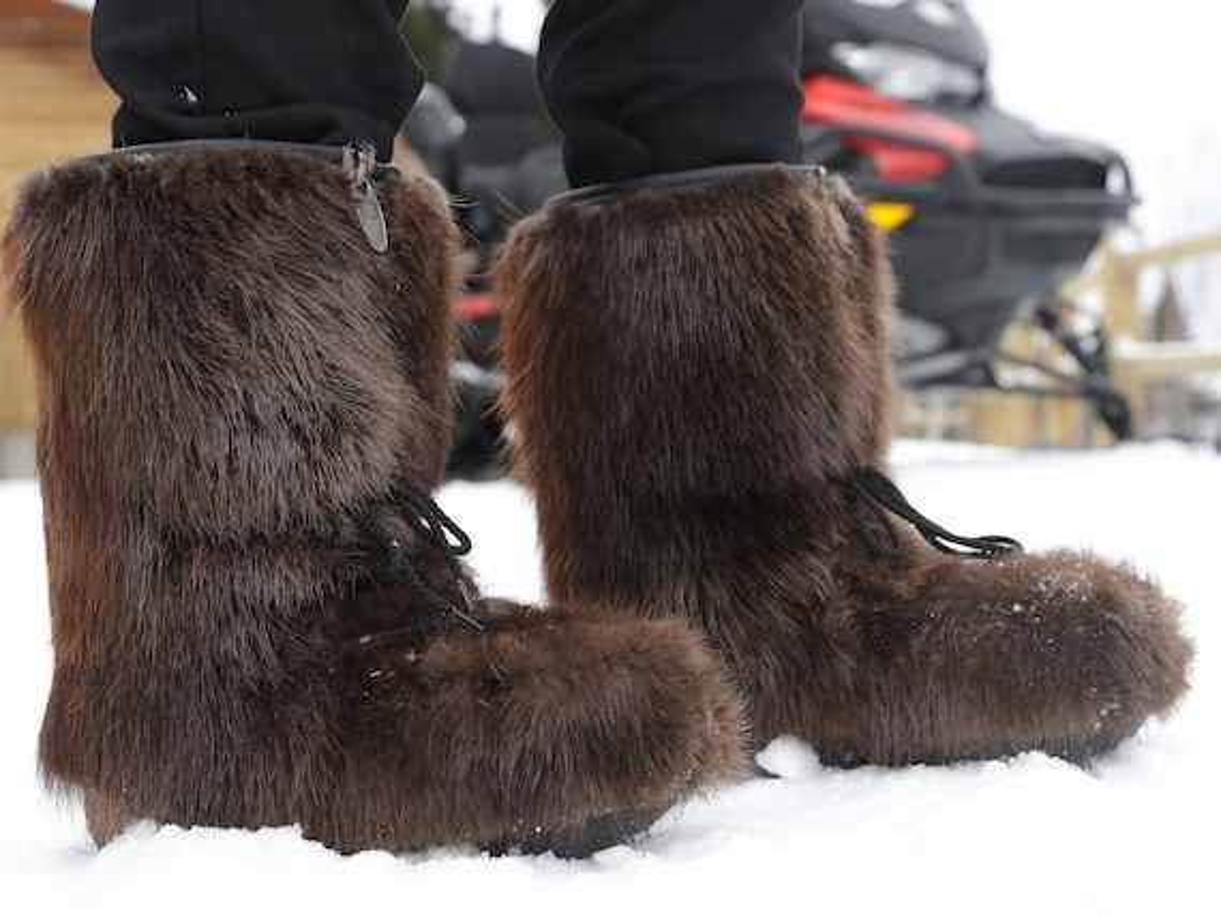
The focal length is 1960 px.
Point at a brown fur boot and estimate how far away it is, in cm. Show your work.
Position in the image: (782, 483)
Edge pixels: (519, 226), (1091, 753)
Apparent size = sqrt((1091 - 519)^2 + (753 - 226)^2) = 778 px
Actual size: about 36.9 cm
Distance = focal length * actual size / apparent size = 1960 * 36.9 / 778 = 93.0 cm
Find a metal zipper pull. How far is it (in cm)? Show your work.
Position in the image: (365, 196)
Edge pixels: (354, 146), (380, 251)
Apparent size = sqrt((380 - 354)^2 + (251 - 146)^2) = 108 px
Actual size: about 4.7 cm
Distance = focal length * actual size / apparent size = 1960 * 4.7 / 108 = 85.3 cm
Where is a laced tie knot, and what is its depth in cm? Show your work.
Position in the image: (890, 502)
Edge pixels: (847, 495), (1018, 553)
Apparent size = sqrt((1018 - 847)^2 + (553 - 495)^2) = 181 px
Actual size: about 8.7 cm
Distance = focal length * actual size / apparent size = 1960 * 8.7 / 181 = 94.2 cm
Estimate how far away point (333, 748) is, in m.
0.790
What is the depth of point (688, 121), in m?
0.961
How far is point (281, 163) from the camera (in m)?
0.834
